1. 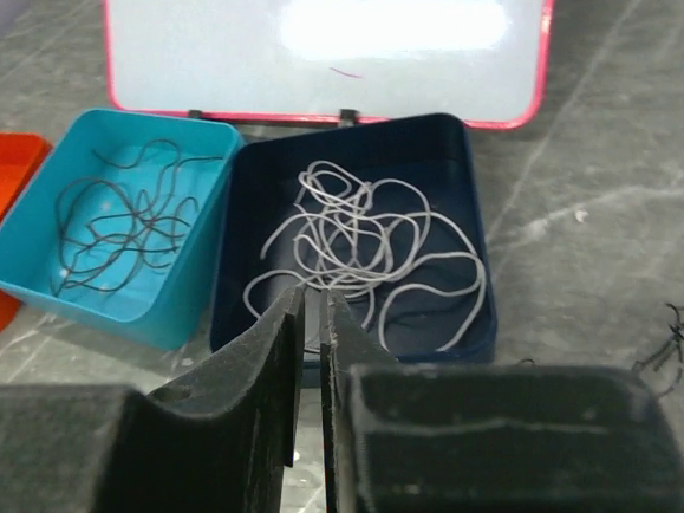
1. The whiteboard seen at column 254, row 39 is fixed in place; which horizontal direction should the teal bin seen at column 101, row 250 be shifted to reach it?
right
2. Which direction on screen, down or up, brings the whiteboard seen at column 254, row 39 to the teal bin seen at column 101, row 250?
down
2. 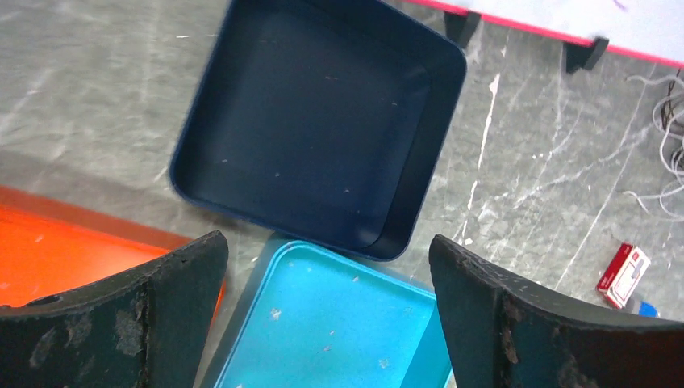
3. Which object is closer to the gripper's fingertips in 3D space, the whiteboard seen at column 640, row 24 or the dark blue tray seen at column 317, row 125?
dark blue tray
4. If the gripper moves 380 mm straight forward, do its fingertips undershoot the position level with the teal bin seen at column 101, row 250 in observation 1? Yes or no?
no
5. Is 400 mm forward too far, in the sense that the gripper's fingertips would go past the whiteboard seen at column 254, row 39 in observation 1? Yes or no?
yes
